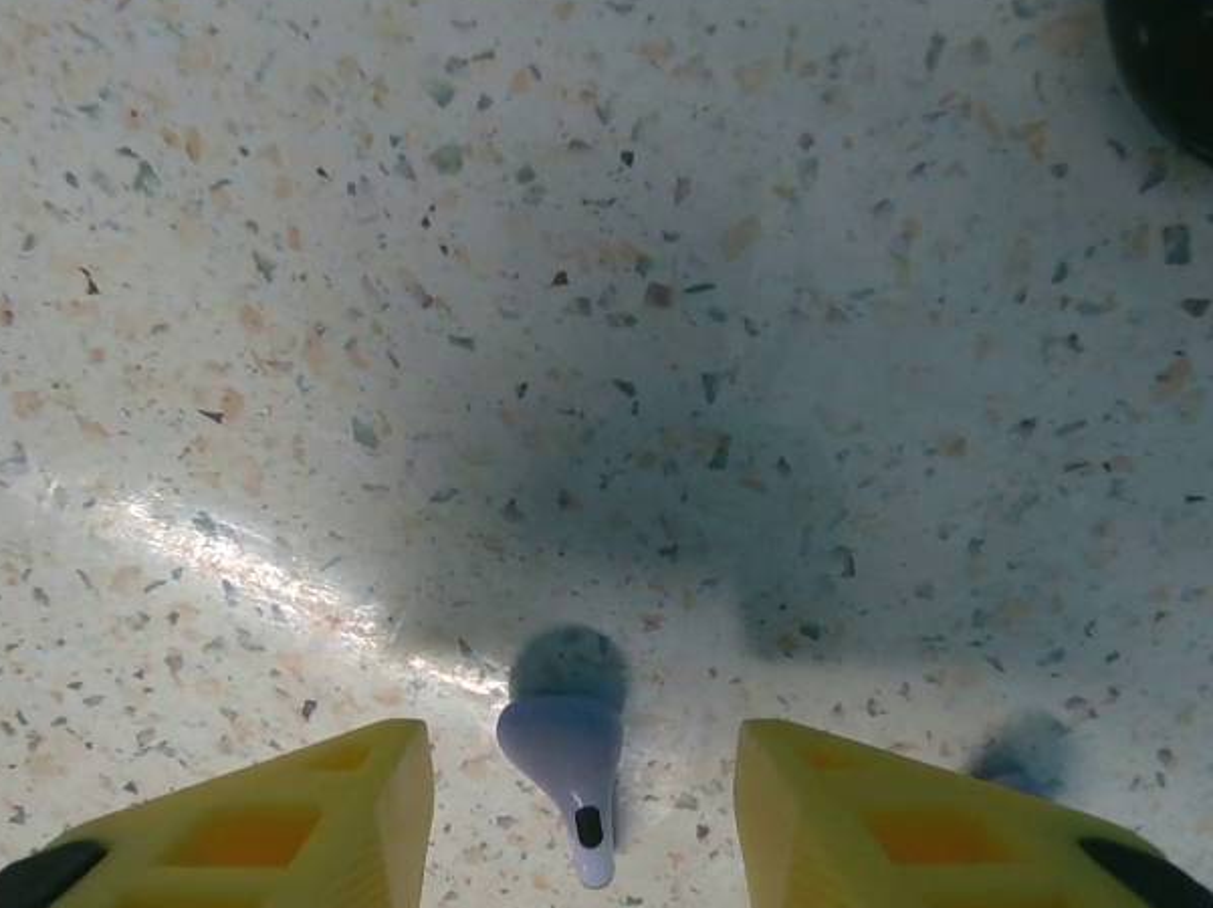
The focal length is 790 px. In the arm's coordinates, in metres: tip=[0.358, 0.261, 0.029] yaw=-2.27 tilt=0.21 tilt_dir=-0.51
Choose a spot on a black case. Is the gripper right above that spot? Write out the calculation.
Black case: at (1175, 33)
Spot straight below the gripper: (583, 722)
Error right in the image: about 0.054 m
Error up in the image: about 0.077 m
Image right, in the arm's axes = (cos(yaw), sin(yaw)) = (cos(-2.27), sin(-2.27)) = (-0.644, -0.765)
Image up, in the arm's axes = (-sin(yaw), cos(yaw)) = (0.765, -0.644)
Move = error right * image right + error up * image up = 0.054 * (-0.644, -0.765) + 0.077 * (0.765, -0.644) = (0.024, -0.091) m
Target = tip + move = (0.358, 0.261) + (0.024, -0.091) = (0.382, 0.170) m
Length of the move = sqrt(0.024^2 + (-0.091)^2) = 0.094 m
Lined up (within 0.02 m)? 0.094 >= 0.02, so no
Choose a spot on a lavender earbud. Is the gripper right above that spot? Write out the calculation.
Lavender earbud: at (568, 749)
Spot straight below the gripper: (583, 722)
Error right in the image: about -0.002 m
Error up in the image: about -0.003 m
Image right, in the arm's axes = (cos(yaw), sin(yaw)) = (cos(-2.27), sin(-2.27)) = (-0.644, -0.765)
Image up, in the arm's axes = (-sin(yaw), cos(yaw)) = (0.765, -0.644)
Move = error right * image right + error up * image up = -0.002 * (-0.644, -0.765) + (-0.003) * (0.765, -0.644) = (-0.001, 0.003) m
Target = tip + move = (0.358, 0.261) + (-0.001, 0.003) = (0.357, 0.264) m
Length of the move = sqrt((-0.001)^2 + 0.003^2) = 0.003 m
Lined up (within 0.02 m)? 0.003 < 0.02, so yes
